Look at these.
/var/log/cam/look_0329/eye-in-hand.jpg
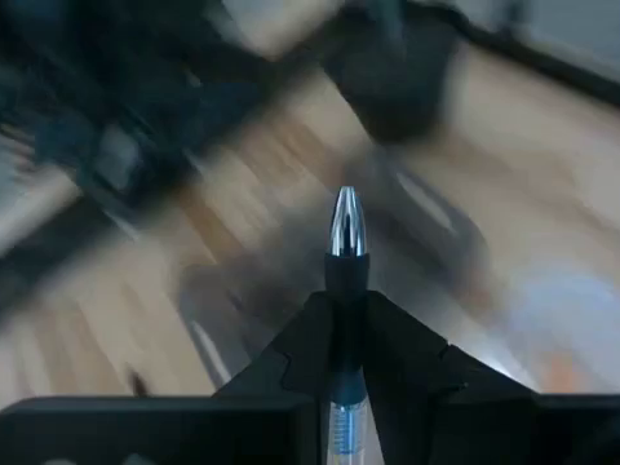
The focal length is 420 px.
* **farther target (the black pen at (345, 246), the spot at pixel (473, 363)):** the black pen at (345, 246)
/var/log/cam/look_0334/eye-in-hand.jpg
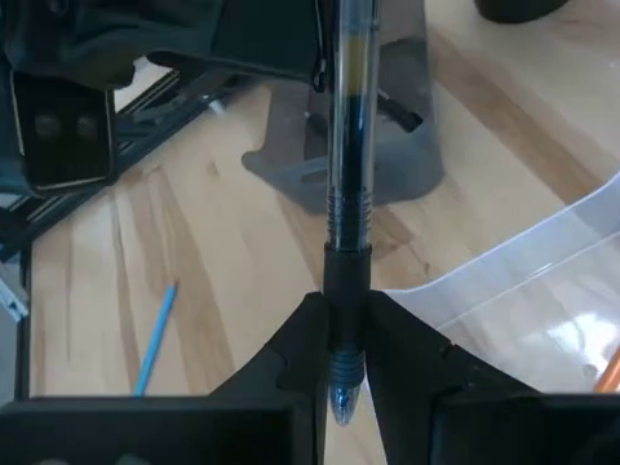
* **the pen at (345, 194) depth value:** 94 mm
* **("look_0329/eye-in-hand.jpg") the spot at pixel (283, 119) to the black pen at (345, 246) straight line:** 419 mm
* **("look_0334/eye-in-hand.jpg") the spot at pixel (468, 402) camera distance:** 54 mm
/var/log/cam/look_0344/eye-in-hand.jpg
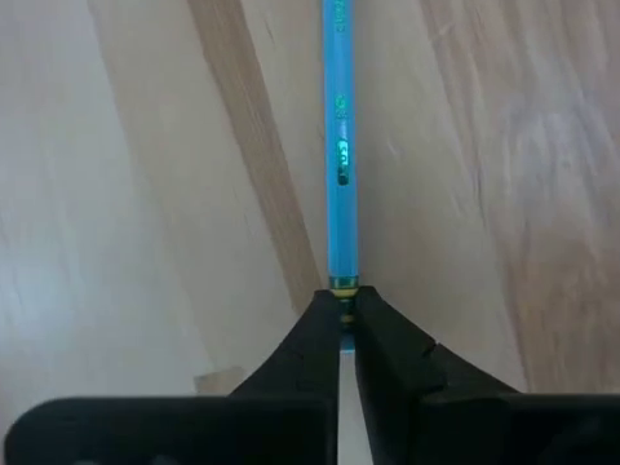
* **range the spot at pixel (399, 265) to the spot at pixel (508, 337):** 24 mm
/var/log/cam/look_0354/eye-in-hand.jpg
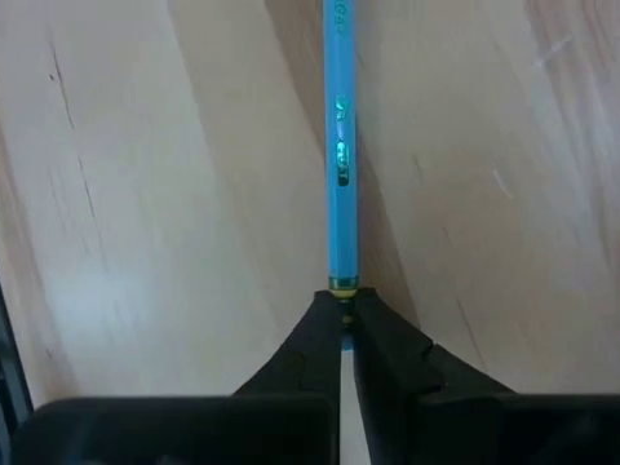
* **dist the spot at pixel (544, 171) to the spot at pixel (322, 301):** 49 mm
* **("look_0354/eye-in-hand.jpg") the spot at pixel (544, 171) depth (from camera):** 76 mm
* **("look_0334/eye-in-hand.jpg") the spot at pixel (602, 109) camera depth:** 295 mm
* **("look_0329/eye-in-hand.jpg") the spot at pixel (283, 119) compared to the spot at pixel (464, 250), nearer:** the spot at pixel (464, 250)
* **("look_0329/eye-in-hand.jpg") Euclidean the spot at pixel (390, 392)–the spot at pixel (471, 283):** 280 mm
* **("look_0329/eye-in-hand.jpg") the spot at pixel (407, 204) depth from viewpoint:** 390 mm
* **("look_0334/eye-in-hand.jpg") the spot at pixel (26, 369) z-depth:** 436 mm
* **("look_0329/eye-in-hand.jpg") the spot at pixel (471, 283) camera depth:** 336 mm
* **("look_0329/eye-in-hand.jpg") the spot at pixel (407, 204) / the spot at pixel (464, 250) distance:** 68 mm
